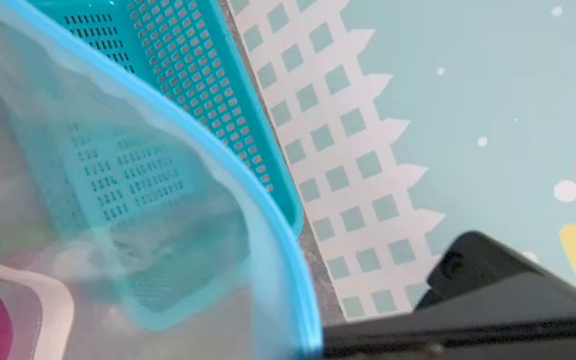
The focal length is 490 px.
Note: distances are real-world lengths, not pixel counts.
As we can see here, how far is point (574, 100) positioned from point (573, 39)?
0.058 metres

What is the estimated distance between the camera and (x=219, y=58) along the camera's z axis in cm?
54.4

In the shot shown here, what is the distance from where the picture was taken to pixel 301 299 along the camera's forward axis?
0.289 feet

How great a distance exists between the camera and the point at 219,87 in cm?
54.8

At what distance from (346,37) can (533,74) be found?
22.0cm

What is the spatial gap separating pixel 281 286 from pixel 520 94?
62.7cm

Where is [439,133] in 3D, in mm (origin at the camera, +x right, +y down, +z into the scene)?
(173, -48, 703)

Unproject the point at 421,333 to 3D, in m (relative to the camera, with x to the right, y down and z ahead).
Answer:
(0.024, 0.028, 0.102)

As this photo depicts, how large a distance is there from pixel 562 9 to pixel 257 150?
13.38 inches

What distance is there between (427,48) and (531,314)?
2.015 ft

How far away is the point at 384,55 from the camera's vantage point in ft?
2.372

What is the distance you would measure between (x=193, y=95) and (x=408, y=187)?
32.6 centimetres

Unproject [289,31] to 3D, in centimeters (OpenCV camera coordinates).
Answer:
(-1.0, -20.2, 78.6)

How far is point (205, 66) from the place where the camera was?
548mm

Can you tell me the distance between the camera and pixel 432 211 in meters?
0.719

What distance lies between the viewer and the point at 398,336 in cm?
10.0

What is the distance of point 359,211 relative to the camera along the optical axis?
0.769 meters

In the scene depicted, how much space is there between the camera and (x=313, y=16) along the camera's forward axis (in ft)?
2.505
